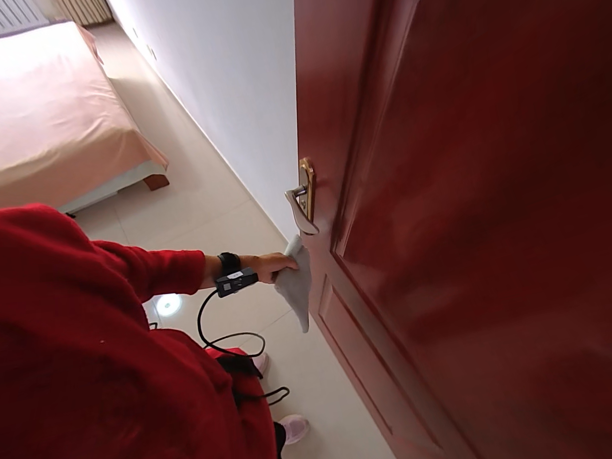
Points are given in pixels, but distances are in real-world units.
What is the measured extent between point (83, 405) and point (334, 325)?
0.935 m

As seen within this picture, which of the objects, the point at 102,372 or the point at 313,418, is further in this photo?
the point at 313,418

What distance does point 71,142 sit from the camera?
4.423 feet

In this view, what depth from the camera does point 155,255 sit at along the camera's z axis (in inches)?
15.86

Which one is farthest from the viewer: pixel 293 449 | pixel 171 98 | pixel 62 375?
pixel 171 98

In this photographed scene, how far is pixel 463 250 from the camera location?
0.889 m

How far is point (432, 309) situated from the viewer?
1057 millimetres

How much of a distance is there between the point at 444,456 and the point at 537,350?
0.364 metres

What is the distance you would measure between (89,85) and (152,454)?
2.151 meters

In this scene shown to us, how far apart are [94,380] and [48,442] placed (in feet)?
0.122

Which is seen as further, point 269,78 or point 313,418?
point 269,78

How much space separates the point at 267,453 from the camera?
1.242ft

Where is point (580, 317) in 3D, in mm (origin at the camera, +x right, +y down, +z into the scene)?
(691, 223, 651)

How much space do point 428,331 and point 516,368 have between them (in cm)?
40.4

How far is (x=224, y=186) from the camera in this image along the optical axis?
181.1cm

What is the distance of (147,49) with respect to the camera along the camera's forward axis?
82.85 inches

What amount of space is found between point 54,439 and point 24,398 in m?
0.030

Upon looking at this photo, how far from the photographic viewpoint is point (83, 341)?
0.183 meters

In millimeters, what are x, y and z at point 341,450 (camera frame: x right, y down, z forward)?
(155, 955, 1115)

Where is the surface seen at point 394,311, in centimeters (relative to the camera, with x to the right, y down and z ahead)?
(38.3, 35.5, 112.1)

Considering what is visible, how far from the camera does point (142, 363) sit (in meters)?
0.212

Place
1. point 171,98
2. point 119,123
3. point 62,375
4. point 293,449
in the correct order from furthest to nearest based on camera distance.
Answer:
point 171,98 → point 119,123 → point 293,449 → point 62,375
